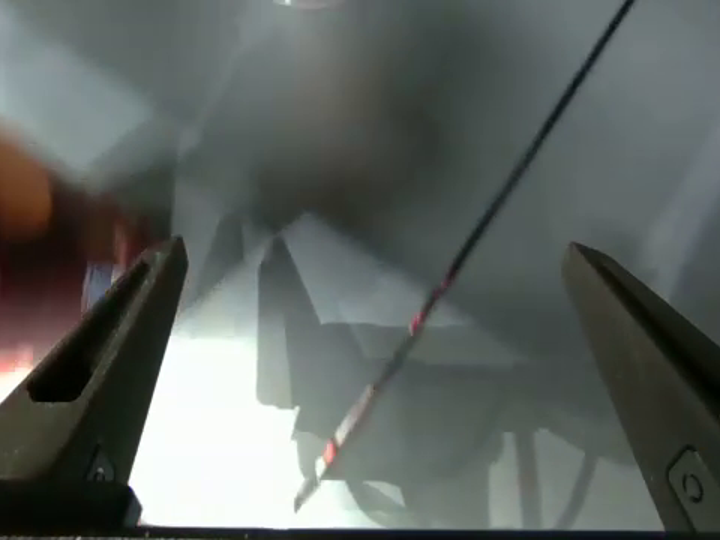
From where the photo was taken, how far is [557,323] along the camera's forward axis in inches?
7.22

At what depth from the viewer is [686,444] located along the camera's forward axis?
80mm

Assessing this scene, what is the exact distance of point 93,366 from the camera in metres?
0.084

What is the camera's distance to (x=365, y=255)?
18.9cm

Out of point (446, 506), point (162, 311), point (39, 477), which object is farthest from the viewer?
point (446, 506)

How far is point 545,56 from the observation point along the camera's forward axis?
20.7 cm

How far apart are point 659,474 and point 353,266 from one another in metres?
0.120

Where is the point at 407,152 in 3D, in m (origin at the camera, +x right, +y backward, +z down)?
(0.019, -0.198, -0.047)

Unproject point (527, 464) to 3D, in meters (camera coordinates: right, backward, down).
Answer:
(0.058, -0.172, 0.068)

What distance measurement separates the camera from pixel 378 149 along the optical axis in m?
0.198

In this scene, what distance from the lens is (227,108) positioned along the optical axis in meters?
0.201

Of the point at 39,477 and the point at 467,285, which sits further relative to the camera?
the point at 467,285

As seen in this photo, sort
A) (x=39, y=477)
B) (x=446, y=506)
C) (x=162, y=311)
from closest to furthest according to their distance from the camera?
(x=39, y=477)
(x=162, y=311)
(x=446, y=506)

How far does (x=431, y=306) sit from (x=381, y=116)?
81 mm

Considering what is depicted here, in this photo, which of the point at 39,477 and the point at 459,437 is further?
the point at 459,437

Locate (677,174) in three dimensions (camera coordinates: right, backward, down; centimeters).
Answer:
(12.5, -19.6, -3.8)

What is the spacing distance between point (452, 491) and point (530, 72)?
16.7 cm

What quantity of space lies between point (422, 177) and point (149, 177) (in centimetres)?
10.9

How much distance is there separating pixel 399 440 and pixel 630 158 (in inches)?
5.60

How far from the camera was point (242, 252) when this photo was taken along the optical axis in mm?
188

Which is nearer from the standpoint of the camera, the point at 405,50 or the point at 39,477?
the point at 39,477

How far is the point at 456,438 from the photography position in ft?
0.570

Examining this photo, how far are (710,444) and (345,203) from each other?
14.2 centimetres
